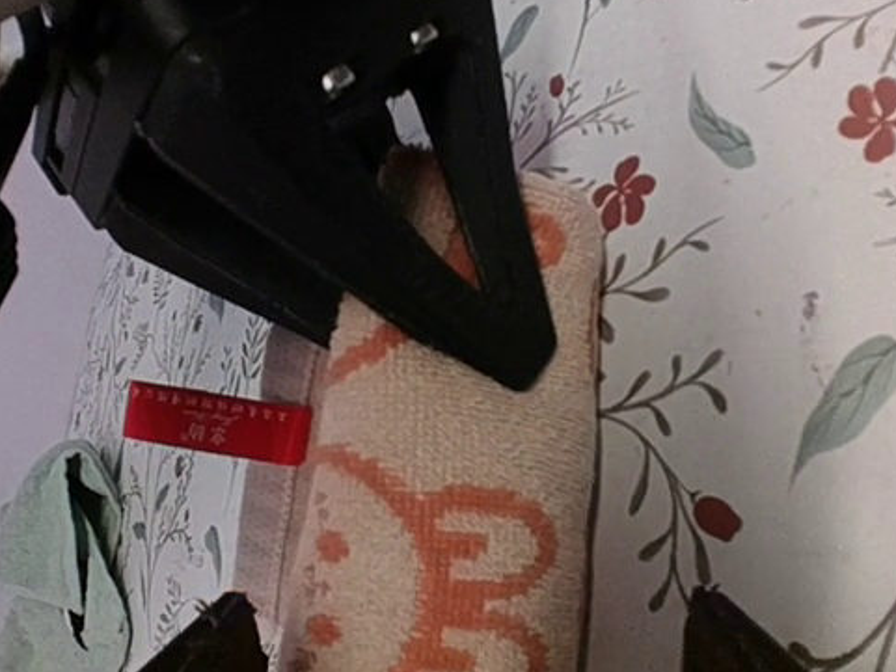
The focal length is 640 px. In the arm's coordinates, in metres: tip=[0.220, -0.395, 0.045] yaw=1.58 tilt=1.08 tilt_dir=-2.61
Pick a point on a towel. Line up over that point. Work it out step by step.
Towel: pixel (431, 618)
Where the gripper would land: (472, 628)
Offset right in the picture: about -0.002 m
Offset up in the picture: about 0.002 m
Picture right, in the arm's axes = (cos(yaw), sin(yaw)) = (cos(1.58), sin(1.58)) = (-0.009, 1.000)
Picture up, in the arm's axes = (-sin(yaw), cos(yaw)) = (-1.000, -0.009)
Move = offset right * picture right + offset up * picture up = -0.002 * (-0.009, 1.000) + 0.002 * (-1.000, -0.009) = (-0.002, -0.002) m
New position = tip + move = (0.220, -0.395) + (-0.002, -0.002) = (0.218, -0.397) m
Distance to move = sqrt((-0.002)^2 + (-0.002)^2) = 0.003 m
Lined up to begin with (within 0.02 m)? 0.003 < 0.02, so yes
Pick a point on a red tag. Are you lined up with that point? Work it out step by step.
Red tag: pixel (196, 419)
Where the gripper would land: (472, 628)
Offset right in the picture: about -0.073 m
Offset up in the picture: about 0.043 m
Picture right, in the arm's axes = (cos(yaw), sin(yaw)) = (cos(1.58), sin(1.58)) = (-0.009, 1.000)
Picture up, in the arm's axes = (-sin(yaw), cos(yaw)) = (-1.000, -0.009)
Move = offset right * picture right + offset up * picture up = -0.073 * (-0.009, 1.000) + 0.043 * (-1.000, -0.009) = (-0.042, -0.073) m
New position = tip + move = (0.220, -0.395) + (-0.042, -0.073) = (0.178, -0.468) m
Distance to move = sqrt((-0.042)^2 + (-0.073)^2) = 0.084 m
Lined up (within 0.02 m)? 0.084 >= 0.02, so no
